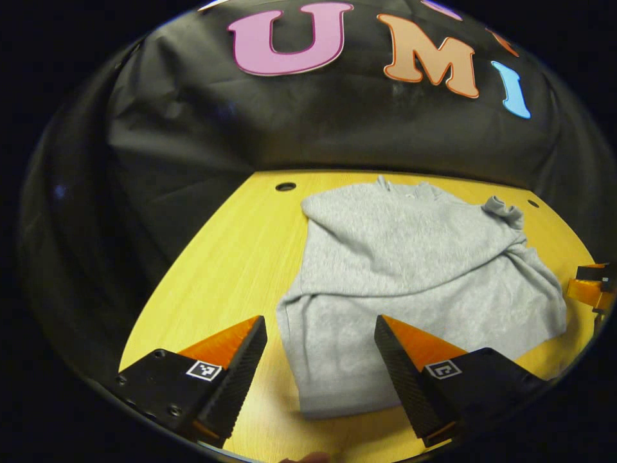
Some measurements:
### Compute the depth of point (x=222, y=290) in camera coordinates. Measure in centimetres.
The depth is 26.2 centimetres.

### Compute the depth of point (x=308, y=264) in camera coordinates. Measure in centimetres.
The depth is 26.6 centimetres.

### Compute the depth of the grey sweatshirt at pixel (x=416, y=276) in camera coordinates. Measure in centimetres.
The depth is 22.6 centimetres.

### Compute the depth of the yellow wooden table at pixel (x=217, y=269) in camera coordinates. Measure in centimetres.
The depth is 29.7 centimetres.

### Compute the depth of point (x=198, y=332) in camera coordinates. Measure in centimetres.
The depth is 20.3 centimetres.

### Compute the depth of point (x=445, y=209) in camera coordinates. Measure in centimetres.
The depth is 31.2 centimetres.

